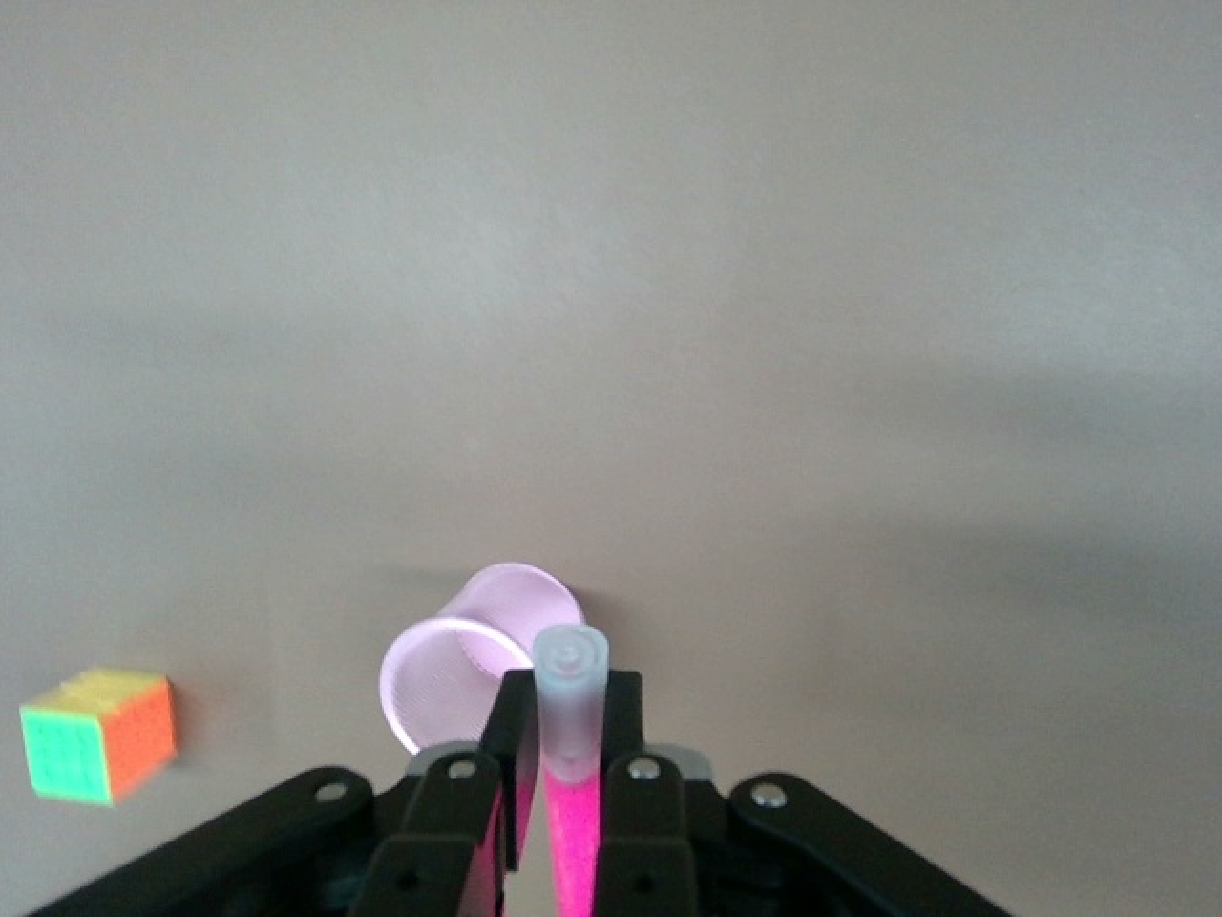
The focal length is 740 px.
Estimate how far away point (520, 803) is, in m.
0.13
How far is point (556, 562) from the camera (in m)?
0.46
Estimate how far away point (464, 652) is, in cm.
47.2
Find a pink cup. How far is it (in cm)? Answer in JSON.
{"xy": [447, 663], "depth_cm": 45.0}
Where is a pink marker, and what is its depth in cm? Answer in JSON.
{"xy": [569, 654], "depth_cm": 15.0}
